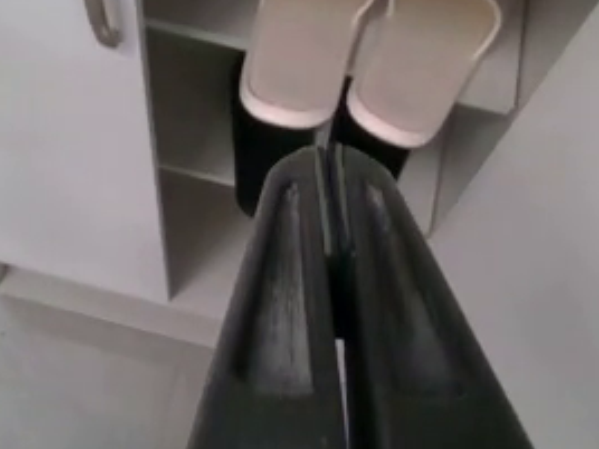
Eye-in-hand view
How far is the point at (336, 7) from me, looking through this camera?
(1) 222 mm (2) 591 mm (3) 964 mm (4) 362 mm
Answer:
(2) 591 mm
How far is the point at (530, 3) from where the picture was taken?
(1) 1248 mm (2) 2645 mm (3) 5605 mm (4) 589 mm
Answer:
(4) 589 mm
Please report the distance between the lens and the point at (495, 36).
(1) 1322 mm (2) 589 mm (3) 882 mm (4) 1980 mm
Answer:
(2) 589 mm
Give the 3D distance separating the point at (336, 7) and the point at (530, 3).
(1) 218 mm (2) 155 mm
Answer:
(2) 155 mm
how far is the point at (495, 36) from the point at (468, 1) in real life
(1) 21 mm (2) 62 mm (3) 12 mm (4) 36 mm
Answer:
(4) 36 mm
